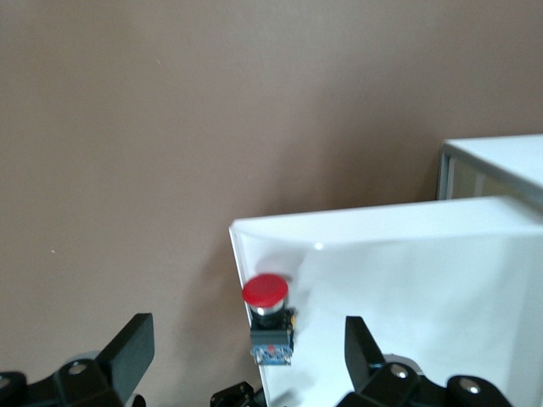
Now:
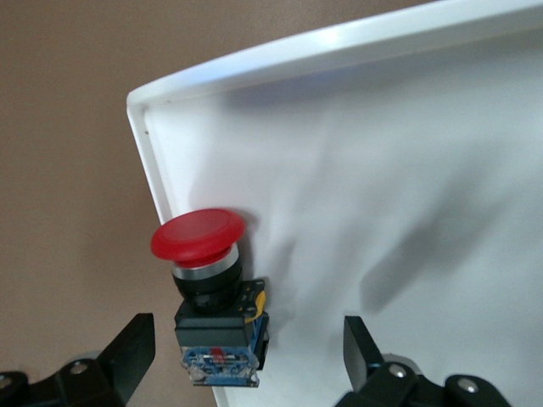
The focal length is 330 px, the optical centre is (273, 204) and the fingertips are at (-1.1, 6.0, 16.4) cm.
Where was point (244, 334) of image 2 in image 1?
[286, 338]
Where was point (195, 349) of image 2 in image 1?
[259, 346]
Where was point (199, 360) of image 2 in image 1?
[261, 352]
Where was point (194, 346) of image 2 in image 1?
[259, 344]
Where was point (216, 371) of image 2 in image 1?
[269, 357]
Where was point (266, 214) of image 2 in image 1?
[296, 276]
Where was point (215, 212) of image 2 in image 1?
[271, 278]
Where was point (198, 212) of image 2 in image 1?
[262, 277]
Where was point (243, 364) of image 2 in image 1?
[284, 353]
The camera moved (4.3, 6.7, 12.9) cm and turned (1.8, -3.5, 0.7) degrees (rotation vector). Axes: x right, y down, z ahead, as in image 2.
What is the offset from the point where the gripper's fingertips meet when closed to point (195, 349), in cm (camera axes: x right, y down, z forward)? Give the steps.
In image 1: (259, 346)
Lens distortion: small
Without the rotation = (259, 346) rotated by (-1.8, 3.5, -0.7) degrees = (281, 358)
Shift in x = 281 - 195 = 86 px
Pixels from centre = 281 - 273 = 8 px
Depth = (focal length * move right - pixels from centre * move ahead) / shift = (330 * 4.3 - 8 * 12.9) / 86 = (1419 - 103.2) / 86 = 1315.8 / 86 = 15.3 cm
Right of the camera = (x - centre x) * depth / focal length = (195 - 273) * 15.3 / 330 = -3.6 cm
Down from the camera = (y - centre y) * depth / focal length = (349 - 204) * 15.3 / 330 = 6.7 cm
Offset = (right, down, depth) - fingertips = (-3.6, 6.7, 15.3) - (-1.1, 6.0, 16.4) = (-2.5, 0.7, -1.1) cm
Would closing now pinch that exact spot? maybe
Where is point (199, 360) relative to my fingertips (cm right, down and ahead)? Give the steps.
In image 1: (261, 352)
Lens distortion: small
Without the rotation = (261, 352) rotated by (-1.8, 3.5, -0.7) degrees = (283, 365)
Shift in x = 283 - 199 = 84 px
Pixels from centre = 283 - 273 = 10 px
Depth = (focal length * move right - pixels from centre * move ahead) / shift = (330 * 4.3 - 10 * 12.9) / 84 = (1419 - 129) / 84 = 1290 / 84 = 15.4 cm
Right of the camera = (x - centre x) * depth / focal length = (199 - 273) * 15.4 / 330 = -3.5 cm
Down from the camera = (y - centre y) * depth / focal length = (360 - 204) * 15.4 / 330 = 7.3 cm
Offset = (right, down, depth) - fingertips = (-3.5, 7.3, 15.4) - (-1.1, 6.0, 16.4) = (-2.4, 1.3, -1.0) cm
Would closing now pinch that exact spot? maybe
